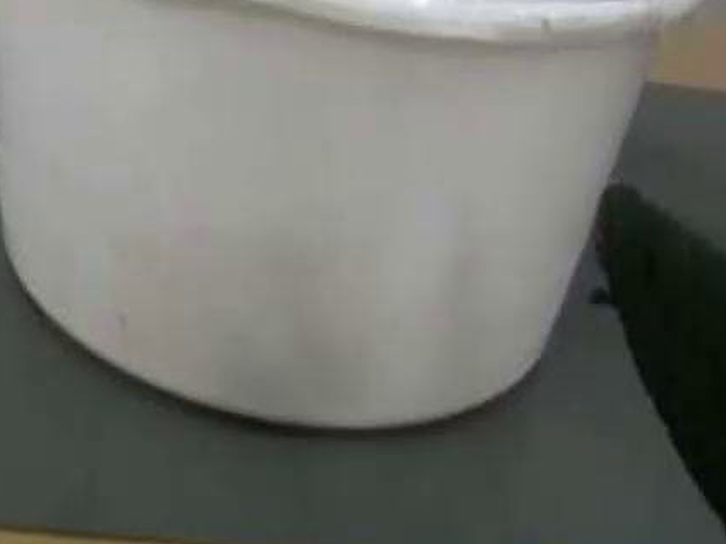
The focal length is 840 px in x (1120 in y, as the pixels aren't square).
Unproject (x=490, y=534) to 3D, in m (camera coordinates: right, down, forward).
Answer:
(0.030, 0.049, 0.218)

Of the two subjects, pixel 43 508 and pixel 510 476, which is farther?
pixel 510 476

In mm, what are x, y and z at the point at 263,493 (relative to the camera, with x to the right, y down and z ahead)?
(-26, 42, 212)

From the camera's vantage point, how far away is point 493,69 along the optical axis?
7.79 inches

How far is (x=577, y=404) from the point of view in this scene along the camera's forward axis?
0.267m

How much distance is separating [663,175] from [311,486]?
0.291 metres

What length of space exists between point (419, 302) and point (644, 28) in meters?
0.077

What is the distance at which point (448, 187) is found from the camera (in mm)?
210

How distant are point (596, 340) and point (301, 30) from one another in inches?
6.24

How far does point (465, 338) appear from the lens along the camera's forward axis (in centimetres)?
23.7

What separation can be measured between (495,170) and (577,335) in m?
0.098

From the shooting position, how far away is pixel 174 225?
0.672 feet

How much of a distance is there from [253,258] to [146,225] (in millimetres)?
28

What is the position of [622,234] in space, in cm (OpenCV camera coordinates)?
(3.5, -0.4, 12.3)

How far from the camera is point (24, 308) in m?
0.246

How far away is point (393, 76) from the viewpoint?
7.43 inches

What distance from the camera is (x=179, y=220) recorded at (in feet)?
0.668

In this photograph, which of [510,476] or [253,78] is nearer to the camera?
[253,78]

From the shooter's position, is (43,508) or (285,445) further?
(285,445)

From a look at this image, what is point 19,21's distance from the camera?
0.201m

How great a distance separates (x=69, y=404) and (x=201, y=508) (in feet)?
0.149
